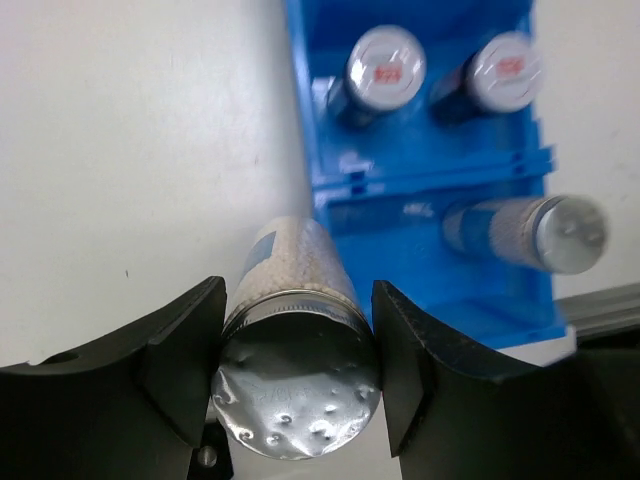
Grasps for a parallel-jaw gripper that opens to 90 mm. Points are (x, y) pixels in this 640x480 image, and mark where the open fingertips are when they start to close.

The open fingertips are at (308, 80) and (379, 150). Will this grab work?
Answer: No

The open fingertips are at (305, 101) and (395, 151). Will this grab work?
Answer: No

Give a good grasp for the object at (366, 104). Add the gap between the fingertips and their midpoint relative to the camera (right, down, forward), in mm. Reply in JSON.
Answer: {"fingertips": [[339, 46], [409, 116]], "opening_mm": 84, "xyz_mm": [54, -139, 335]}

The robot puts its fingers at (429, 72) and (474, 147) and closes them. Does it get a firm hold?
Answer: No

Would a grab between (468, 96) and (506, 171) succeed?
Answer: No

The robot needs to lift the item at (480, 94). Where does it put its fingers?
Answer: [[467, 42], [506, 126]]

